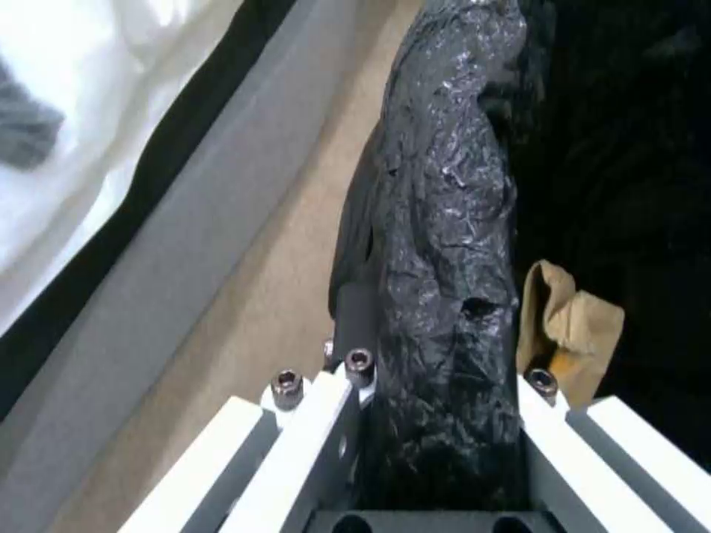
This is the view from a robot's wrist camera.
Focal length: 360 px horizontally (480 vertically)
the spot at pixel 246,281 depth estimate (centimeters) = 60
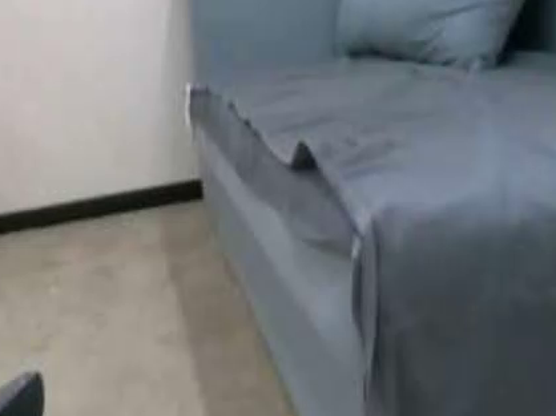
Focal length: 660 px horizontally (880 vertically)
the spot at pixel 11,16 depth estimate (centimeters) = 181
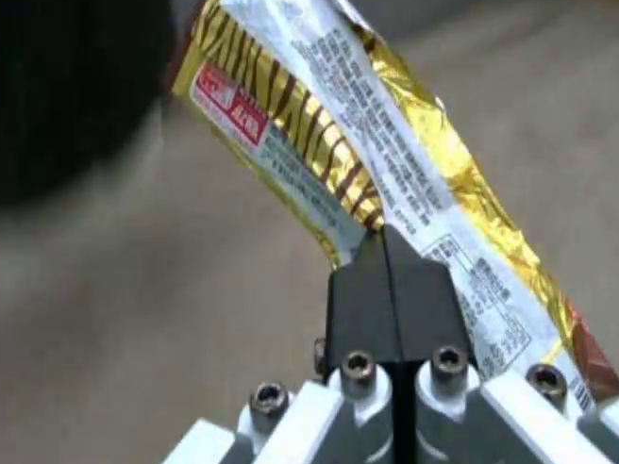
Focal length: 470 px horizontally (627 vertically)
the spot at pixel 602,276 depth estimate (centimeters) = 48
